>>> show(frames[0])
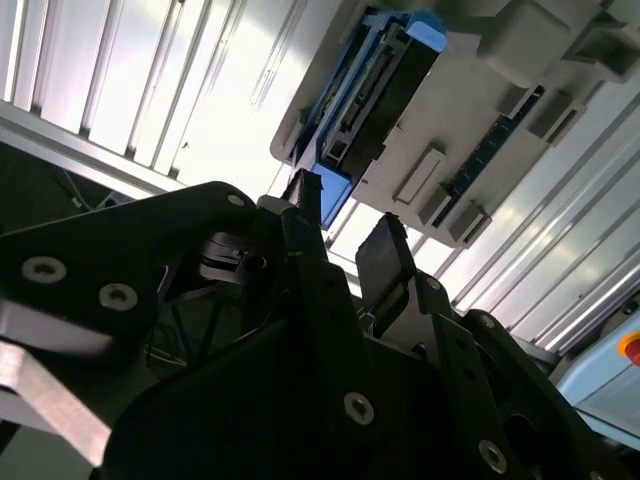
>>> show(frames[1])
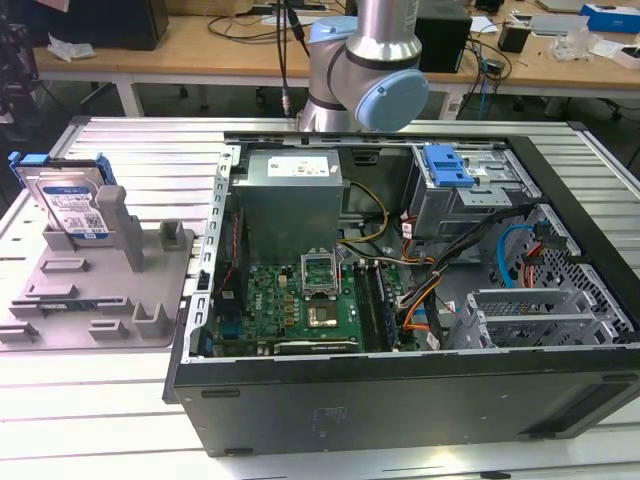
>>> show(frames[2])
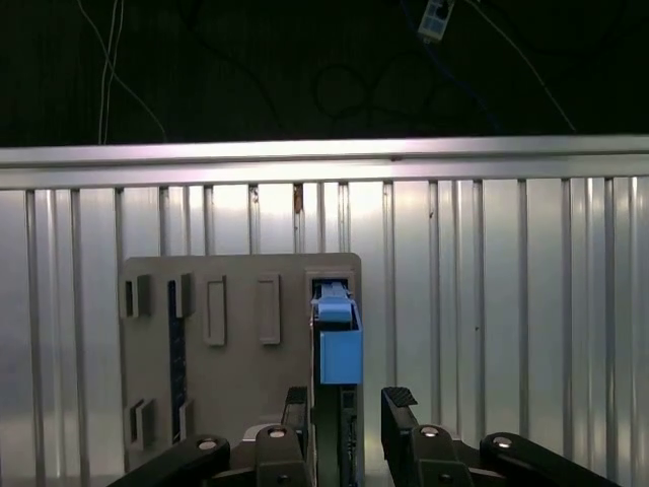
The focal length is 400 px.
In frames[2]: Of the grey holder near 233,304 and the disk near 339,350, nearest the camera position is the disk.
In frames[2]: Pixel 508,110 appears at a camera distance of 46.9 inches.
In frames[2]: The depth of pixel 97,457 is 14.2 inches.
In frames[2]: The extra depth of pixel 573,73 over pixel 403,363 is 32.7 inches.
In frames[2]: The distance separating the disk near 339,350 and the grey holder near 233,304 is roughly 6.8 inches.
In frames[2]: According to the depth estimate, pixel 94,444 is 14.2 inches from the camera.
